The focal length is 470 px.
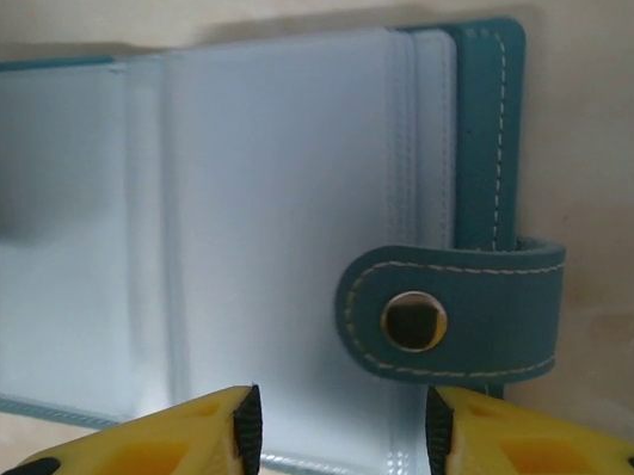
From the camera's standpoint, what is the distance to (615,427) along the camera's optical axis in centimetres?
9.1

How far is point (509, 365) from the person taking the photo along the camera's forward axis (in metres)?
0.078

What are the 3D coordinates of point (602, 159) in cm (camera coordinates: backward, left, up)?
(-8.6, -5.5, 1.5)

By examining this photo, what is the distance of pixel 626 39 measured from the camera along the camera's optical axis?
82mm

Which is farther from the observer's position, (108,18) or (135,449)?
(108,18)

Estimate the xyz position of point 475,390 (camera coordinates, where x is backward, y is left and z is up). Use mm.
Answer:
(-91, -31, -30)

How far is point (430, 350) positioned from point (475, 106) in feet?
0.153

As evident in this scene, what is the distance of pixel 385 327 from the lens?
7.9cm

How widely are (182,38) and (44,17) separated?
5.1 cm

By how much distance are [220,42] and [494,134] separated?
71 mm

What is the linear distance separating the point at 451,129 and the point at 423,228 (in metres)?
0.020

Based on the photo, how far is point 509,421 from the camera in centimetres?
7.3

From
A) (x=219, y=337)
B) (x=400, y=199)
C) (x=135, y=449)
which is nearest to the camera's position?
(x=135, y=449)

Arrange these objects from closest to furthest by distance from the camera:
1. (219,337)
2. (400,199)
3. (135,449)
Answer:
(135,449) < (400,199) < (219,337)

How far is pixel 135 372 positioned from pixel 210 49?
0.086 metres

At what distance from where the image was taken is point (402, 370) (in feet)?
0.263

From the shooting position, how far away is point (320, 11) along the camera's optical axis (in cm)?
10.6

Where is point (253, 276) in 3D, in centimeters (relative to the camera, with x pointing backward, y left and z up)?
(-11.0, 1.5, -0.9)

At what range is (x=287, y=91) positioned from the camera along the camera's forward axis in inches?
4.01

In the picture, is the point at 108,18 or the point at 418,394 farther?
the point at 108,18

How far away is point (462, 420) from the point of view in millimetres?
73

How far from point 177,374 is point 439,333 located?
7.5 centimetres

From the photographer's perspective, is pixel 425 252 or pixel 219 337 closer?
pixel 425 252
